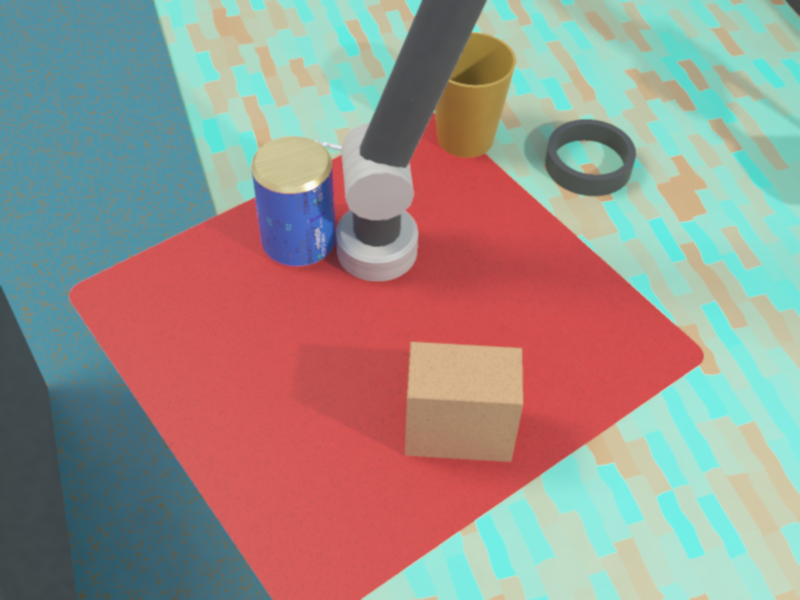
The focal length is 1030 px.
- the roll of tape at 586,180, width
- 8.9 centimetres
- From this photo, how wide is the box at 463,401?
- 9.0 centimetres
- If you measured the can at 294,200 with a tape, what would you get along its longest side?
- 12.5 centimetres
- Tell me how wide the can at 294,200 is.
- 7.1 centimetres
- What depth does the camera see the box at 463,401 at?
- 79.9 centimetres
